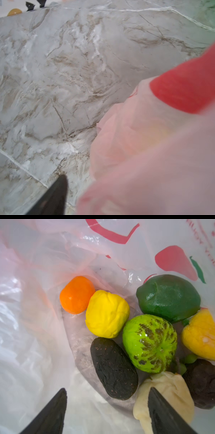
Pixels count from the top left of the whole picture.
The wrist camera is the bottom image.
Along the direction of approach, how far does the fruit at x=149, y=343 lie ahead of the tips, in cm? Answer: 5.3
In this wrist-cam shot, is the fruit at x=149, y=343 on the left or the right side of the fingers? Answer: right
